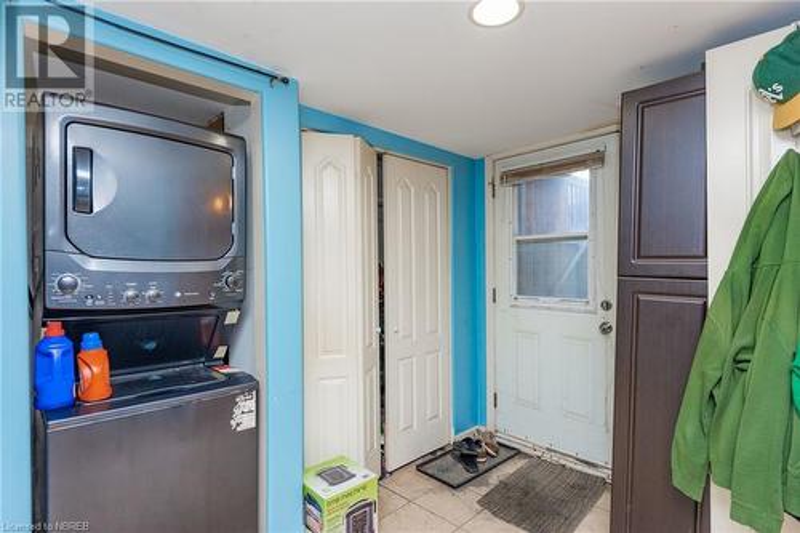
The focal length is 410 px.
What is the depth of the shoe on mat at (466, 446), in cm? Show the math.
Edges: (452, 447), (478, 446)
Actual size ≈ 18.3 cm
Apparent size = √((478 − 452)² + (447 − 446)²) = 26 px
Distance from the camera = focal length × actual size ÷ apparent size = 410 × 18.3 ÷ 26 = 288.6 cm
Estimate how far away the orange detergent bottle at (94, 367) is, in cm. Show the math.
Edges: (93, 331), (94, 402)
Actual size ≈ 23.3 cm
Apparent size = √((94 − 93)² + (402 − 331)²) = 71 px
Distance from the camera = focal length × actual size ÷ apparent size = 410 × 23.3 ÷ 71 = 134.5 cm
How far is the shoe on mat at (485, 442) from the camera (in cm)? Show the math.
Edges: (481, 427), (494, 457)
Actual size ≈ 23.5 cm
Apparent size = √((494 − 481)² + (457 − 427)²) = 33 px
Distance from the camera = focal length × actual size ÷ apparent size = 410 × 23.5 ÷ 33 = 292.0 cm
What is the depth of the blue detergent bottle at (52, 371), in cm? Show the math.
Edges: (55, 321), (54, 410)
Actual size ≈ 27.9 cm
Apparent size = √((55 − 54)² + (410 − 321)²) = 89 px
Distance from the camera = focal length × actual size ÷ apparent size = 410 × 27.9 ÷ 89 = 128.5 cm
